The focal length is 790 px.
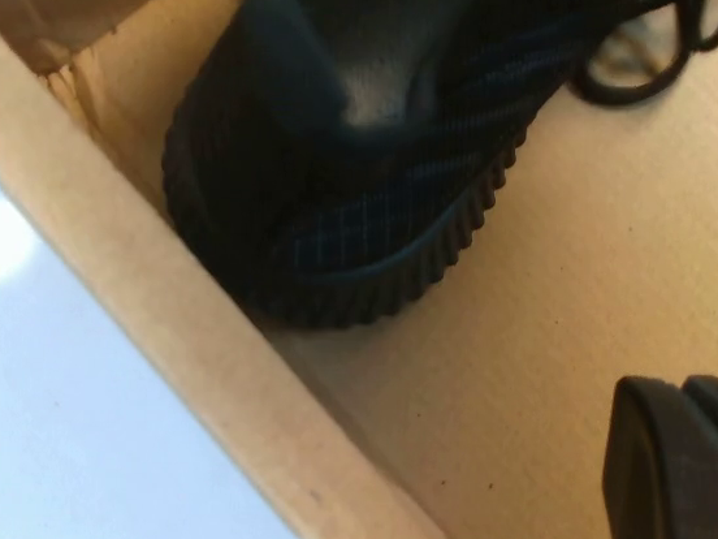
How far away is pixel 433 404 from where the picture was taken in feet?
0.71

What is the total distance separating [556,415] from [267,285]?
87 mm

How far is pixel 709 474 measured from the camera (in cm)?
8.5

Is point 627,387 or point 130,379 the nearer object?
point 627,387

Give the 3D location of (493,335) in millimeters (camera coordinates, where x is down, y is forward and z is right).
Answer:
(19, 222, 38)

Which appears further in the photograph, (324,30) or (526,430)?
(526,430)

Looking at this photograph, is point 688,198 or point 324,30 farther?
point 688,198

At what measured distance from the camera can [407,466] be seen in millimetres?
214

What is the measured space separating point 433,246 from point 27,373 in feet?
0.40

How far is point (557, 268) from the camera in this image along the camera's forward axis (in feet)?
0.74

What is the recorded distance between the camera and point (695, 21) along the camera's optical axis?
23.7 cm

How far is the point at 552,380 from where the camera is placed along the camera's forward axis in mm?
218

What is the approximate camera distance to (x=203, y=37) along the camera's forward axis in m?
0.24

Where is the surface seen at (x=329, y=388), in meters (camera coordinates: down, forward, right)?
(0.033, 0.220, -0.008)

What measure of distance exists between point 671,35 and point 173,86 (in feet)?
0.49

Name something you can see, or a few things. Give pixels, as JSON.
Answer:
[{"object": "side wall", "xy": [195, 344]}, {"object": "shoe", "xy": [351, 173]}]

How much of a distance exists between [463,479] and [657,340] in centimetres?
6.7

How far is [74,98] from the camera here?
23.6cm
